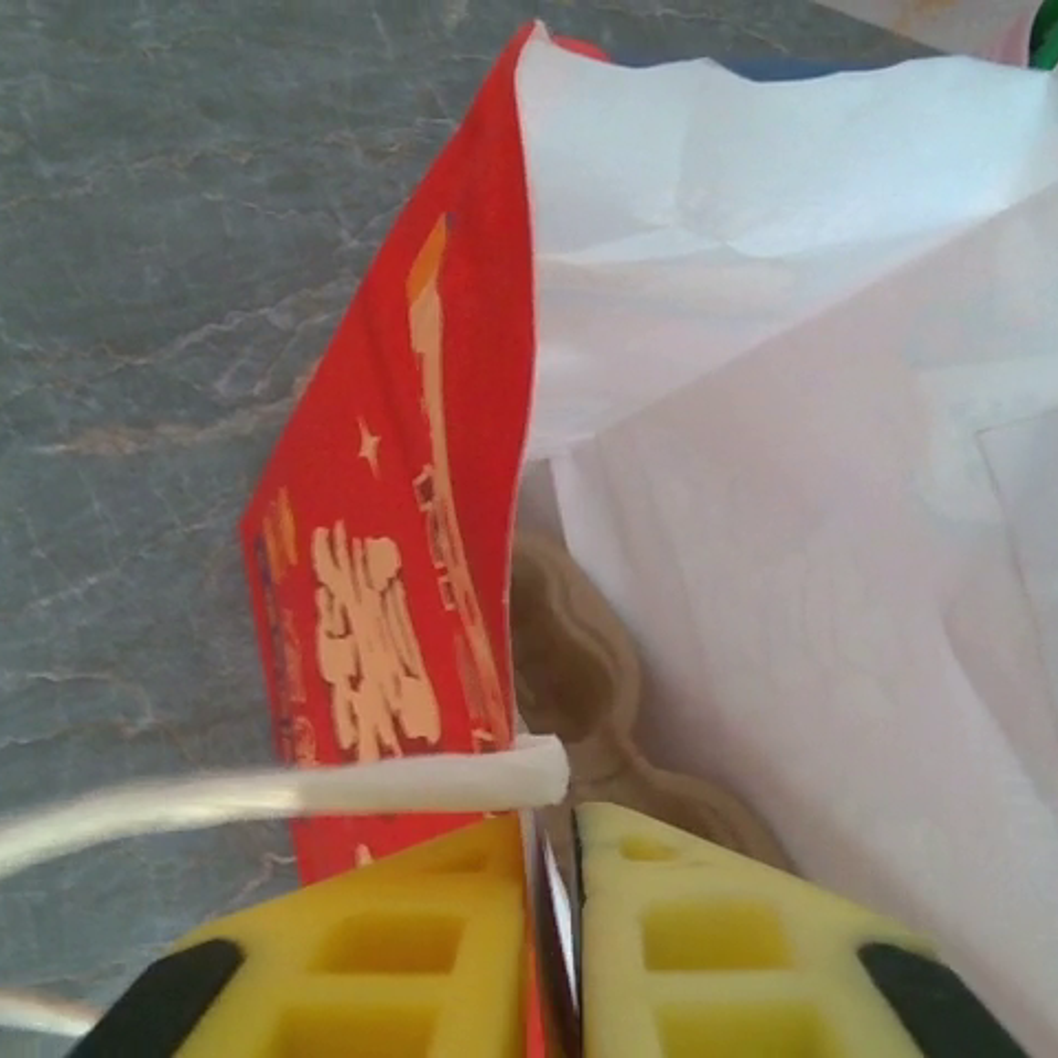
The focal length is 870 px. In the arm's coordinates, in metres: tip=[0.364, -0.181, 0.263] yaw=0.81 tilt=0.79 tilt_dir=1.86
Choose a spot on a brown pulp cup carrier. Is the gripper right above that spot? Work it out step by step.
Brown pulp cup carrier: pixel (587, 664)
Spot straight below the gripper: (256, 758)
Offset right in the picture ≈ 0.096 m
Offset up in the picture ≈ 0.032 m
Picture right, in the arm's axes = (cos(yaw), sin(yaw)) = (cos(0.81), sin(0.81)) = (0.689, 0.724)
Picture up, in the arm's axes = (-sin(yaw), cos(yaw)) = (-0.724, 0.689)
Move = offset right * picture right + offset up * picture up = 0.096 * (0.689, 0.724) + 0.032 * (-0.724, 0.689) = (0.043, 0.092) m
New position = tip + move = (0.364, -0.181) + (0.043, 0.092) = (0.407, -0.089) m
Distance to move = sqrt(0.043^2 + 0.092^2) = 0.102 m
Lined up (within 0.02 m)? 0.102 >= 0.02, so no
